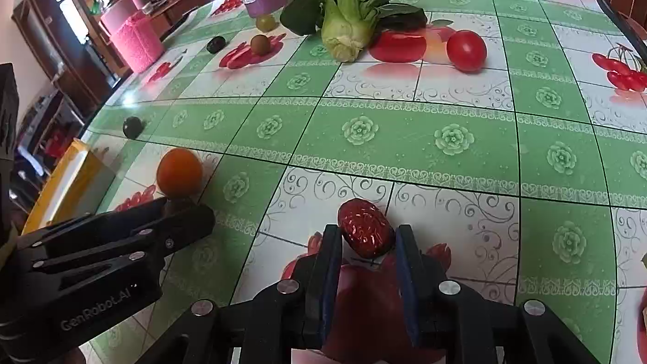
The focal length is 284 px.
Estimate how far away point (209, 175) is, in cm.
18.1
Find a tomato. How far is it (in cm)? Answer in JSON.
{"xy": [466, 49], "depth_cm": 17.7}
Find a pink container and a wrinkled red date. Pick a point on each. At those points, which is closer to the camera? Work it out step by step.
Pink container: pixel (136, 35), depth ≈ 33.5 cm
Wrinkled red date: pixel (365, 227), depth ≈ 11.8 cm
Compare the depths: 11.8 < 33.5
Answer: wrinkled red date
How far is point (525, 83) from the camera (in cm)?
17.5
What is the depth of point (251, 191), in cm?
16.5
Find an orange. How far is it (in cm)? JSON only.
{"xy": [178, 173], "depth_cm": 15.2}
